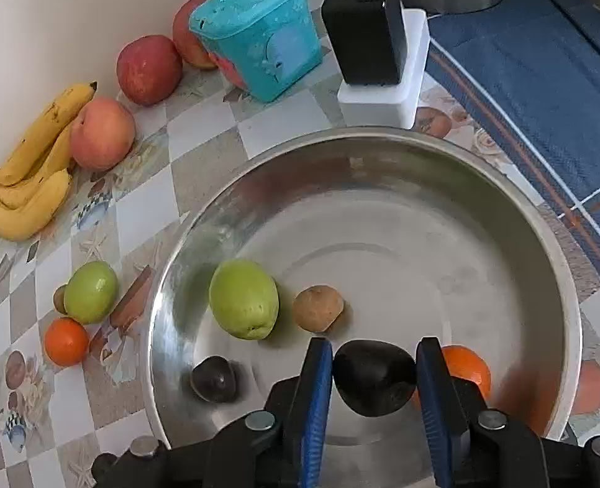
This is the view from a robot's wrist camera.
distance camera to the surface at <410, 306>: 19.4 cm
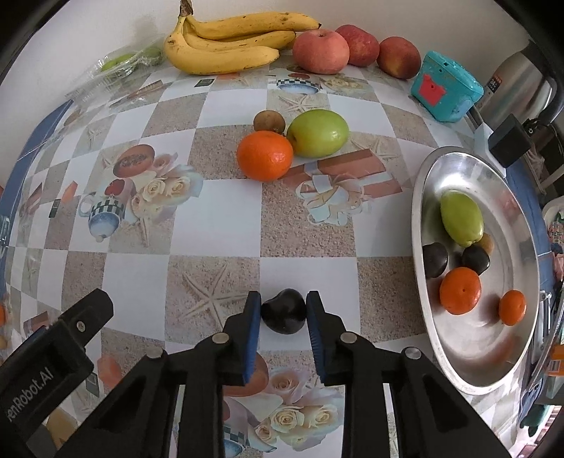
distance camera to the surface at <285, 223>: 14.9 cm
